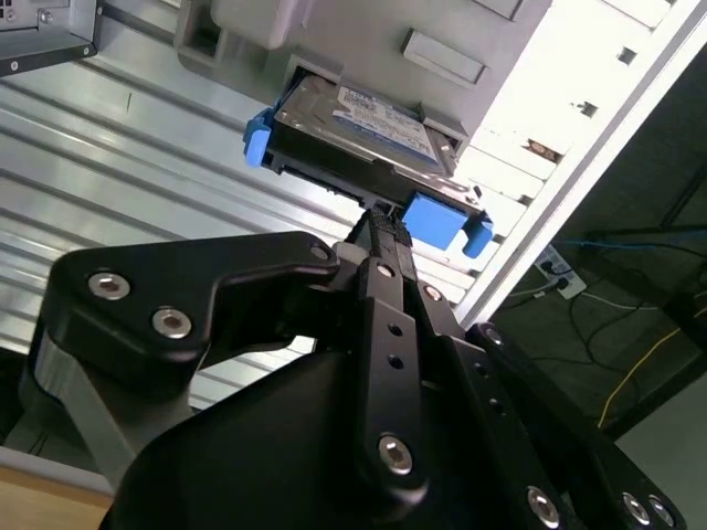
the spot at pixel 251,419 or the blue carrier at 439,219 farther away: blue carrier at 439,219
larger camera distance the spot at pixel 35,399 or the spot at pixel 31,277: spot at pixel 31,277
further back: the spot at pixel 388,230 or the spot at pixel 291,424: spot at pixel 388,230
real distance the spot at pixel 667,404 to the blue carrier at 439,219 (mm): 1878
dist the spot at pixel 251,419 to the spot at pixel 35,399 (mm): 43
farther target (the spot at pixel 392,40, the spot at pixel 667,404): spot at pixel 667,404
